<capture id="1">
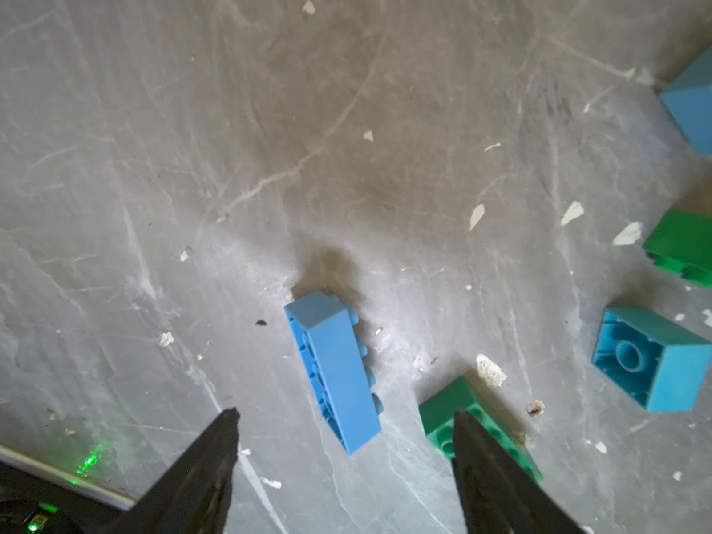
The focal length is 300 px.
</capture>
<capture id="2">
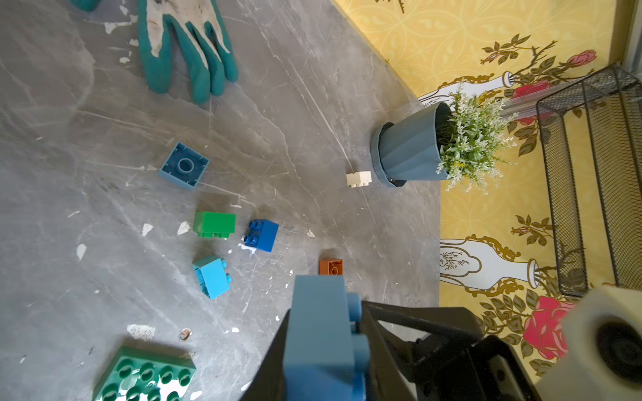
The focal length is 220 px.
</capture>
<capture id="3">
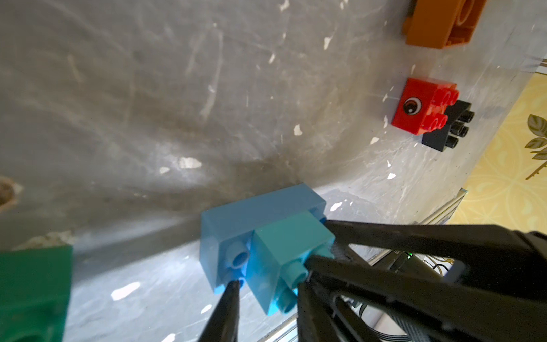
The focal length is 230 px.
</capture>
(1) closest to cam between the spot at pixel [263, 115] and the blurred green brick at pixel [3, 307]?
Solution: The blurred green brick at pixel [3, 307].
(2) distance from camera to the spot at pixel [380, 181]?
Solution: 21.0cm.
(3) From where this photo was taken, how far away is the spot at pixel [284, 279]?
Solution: 9.5cm.
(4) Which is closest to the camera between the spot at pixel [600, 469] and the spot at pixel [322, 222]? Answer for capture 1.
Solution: The spot at pixel [322, 222].
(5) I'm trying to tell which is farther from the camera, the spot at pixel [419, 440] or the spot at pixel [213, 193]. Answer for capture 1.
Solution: The spot at pixel [419, 440].
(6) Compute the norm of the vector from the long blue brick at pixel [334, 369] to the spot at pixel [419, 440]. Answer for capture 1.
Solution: 9.1cm.
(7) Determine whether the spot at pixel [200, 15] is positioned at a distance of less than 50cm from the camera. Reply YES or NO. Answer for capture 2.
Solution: YES.
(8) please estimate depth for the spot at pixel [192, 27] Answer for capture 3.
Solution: 6.5cm.
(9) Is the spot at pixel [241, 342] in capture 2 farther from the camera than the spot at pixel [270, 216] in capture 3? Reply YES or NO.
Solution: YES.
